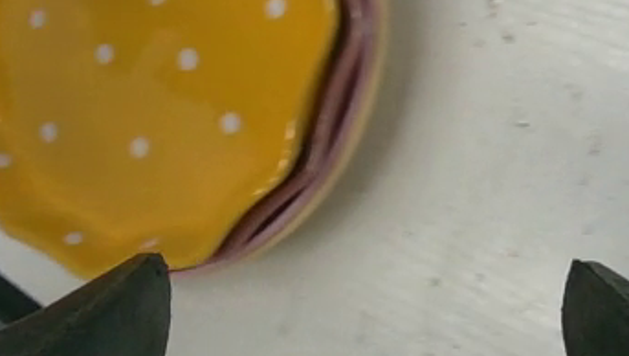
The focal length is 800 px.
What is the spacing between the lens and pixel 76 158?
330 millimetres

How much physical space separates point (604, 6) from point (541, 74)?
31 mm

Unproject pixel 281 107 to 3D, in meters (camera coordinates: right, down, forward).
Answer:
(-0.011, -0.024, 0.276)

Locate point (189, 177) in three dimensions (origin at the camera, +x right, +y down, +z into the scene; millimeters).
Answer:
(-45, 0, 300)

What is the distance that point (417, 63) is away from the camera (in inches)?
11.83

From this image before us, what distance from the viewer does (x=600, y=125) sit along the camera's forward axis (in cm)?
26.2

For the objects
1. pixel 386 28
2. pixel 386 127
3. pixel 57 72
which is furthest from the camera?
pixel 57 72

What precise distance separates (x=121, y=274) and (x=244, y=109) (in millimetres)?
159

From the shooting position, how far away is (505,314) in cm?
27.9

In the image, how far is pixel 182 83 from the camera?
0.301 m

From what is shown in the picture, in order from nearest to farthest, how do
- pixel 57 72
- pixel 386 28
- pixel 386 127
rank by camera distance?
pixel 386 28 → pixel 386 127 → pixel 57 72

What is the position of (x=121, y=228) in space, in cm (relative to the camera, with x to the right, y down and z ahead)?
(-7.4, 2.0, 31.6)

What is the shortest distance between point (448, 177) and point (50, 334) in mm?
206

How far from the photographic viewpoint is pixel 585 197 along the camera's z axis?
264 mm

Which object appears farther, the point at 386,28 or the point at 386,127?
the point at 386,127

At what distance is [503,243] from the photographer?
0.919ft

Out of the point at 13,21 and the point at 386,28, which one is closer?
the point at 386,28

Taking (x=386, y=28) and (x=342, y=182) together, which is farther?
(x=342, y=182)

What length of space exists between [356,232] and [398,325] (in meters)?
0.040

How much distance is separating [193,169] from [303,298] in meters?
0.071

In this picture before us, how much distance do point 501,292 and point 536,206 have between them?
3.3cm

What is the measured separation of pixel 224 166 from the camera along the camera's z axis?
0.956ft

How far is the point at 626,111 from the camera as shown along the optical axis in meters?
0.257
